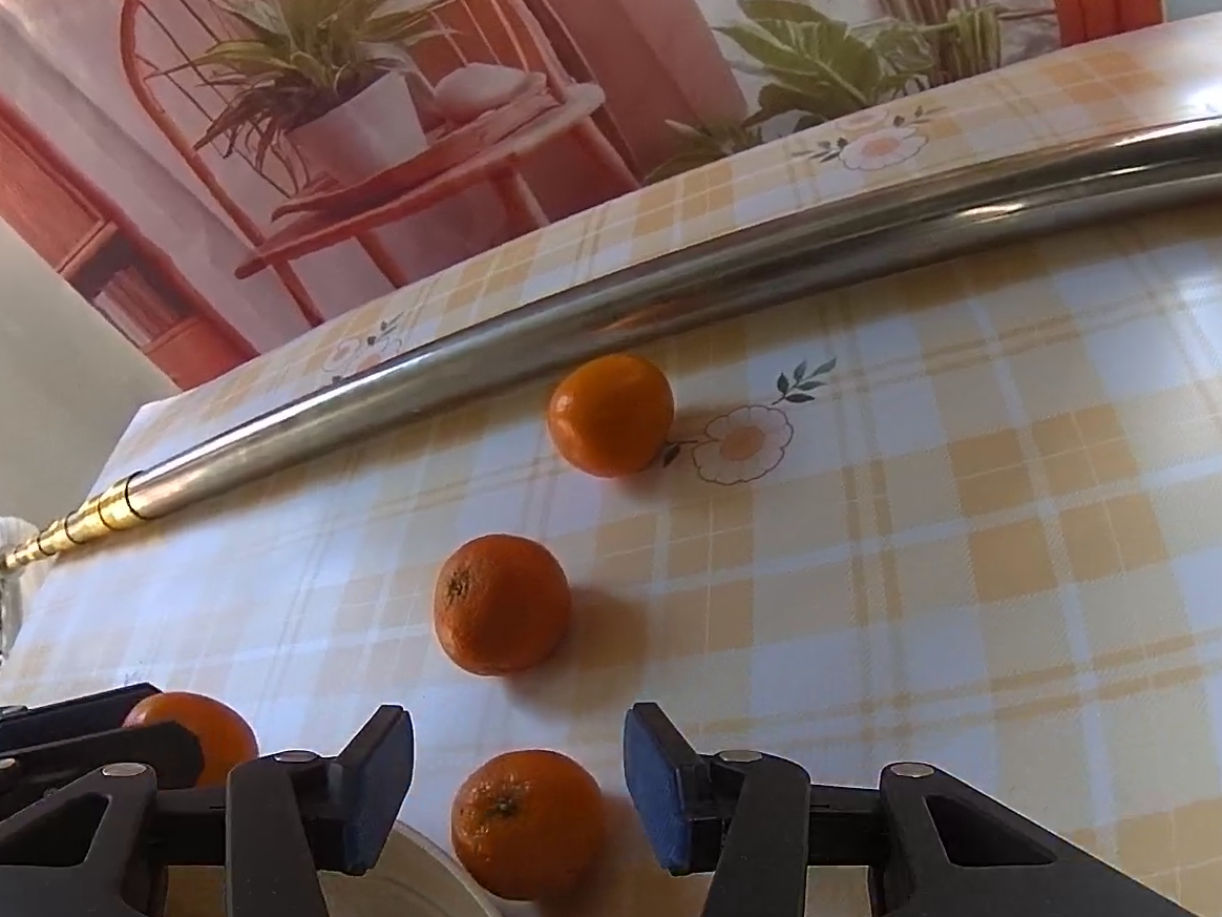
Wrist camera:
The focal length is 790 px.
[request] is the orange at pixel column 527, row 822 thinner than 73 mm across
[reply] yes
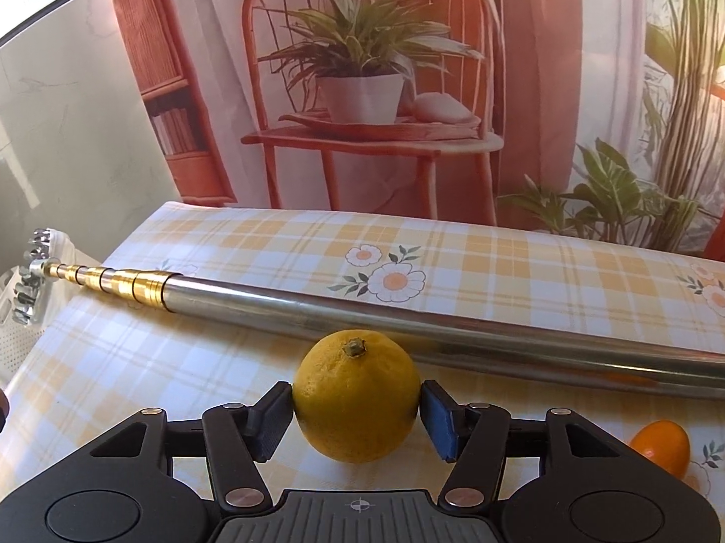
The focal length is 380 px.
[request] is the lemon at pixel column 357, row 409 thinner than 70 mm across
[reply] yes
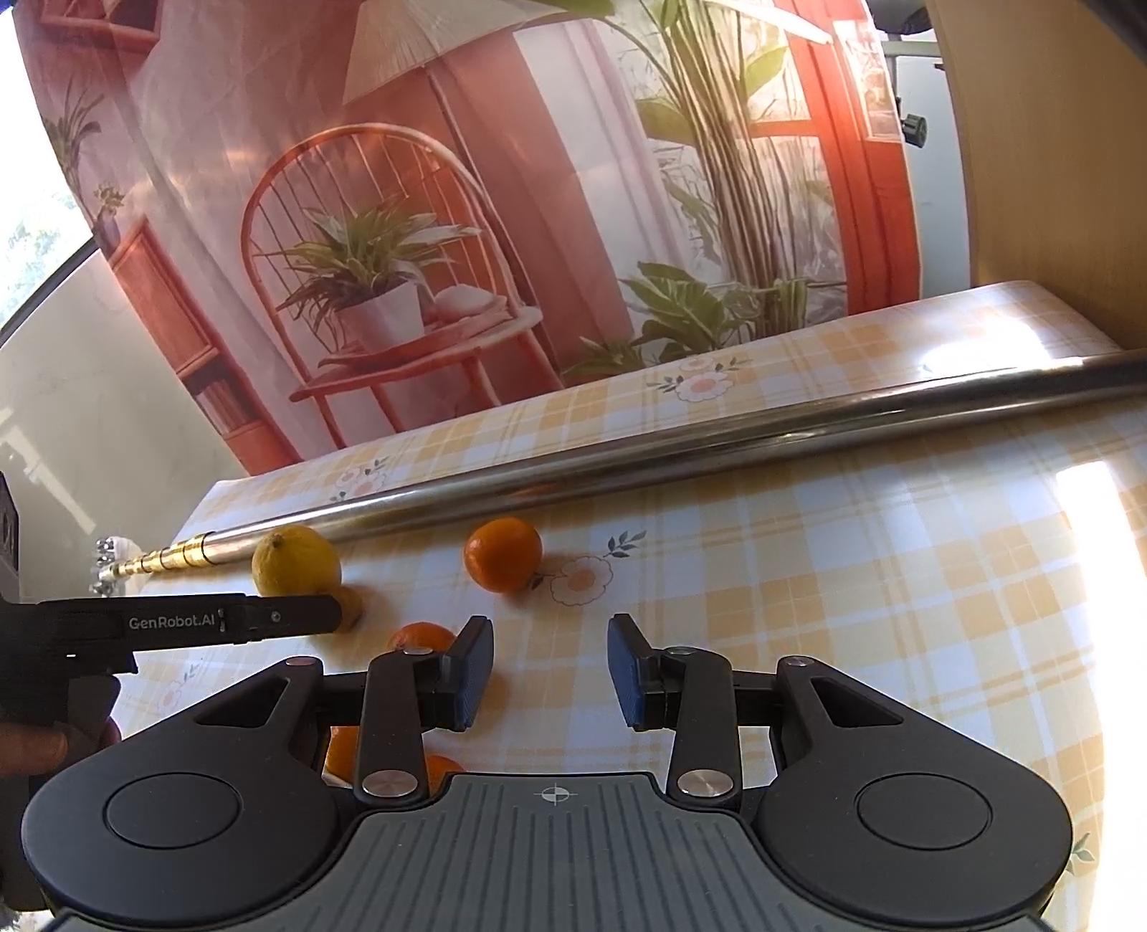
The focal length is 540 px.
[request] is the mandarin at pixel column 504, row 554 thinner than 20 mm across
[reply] no
